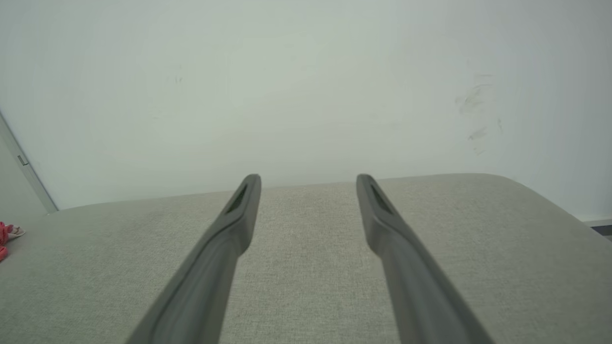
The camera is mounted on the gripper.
camera to point (309, 233) distance pls
1) 223 mm 2) 557 mm 3) 352 mm
Answer:
3)
camera to point (212, 264) distance pls
1) 113 mm 2) 183 mm 3) 70 mm 4) 43 mm
Answer:
3)
camera to point (147, 262) distance pls
1) 341 mm 2) 216 mm
Answer:
1)
camera to point (522, 211) distance pls
1) 207 mm 2) 350 mm
Answer:
2)
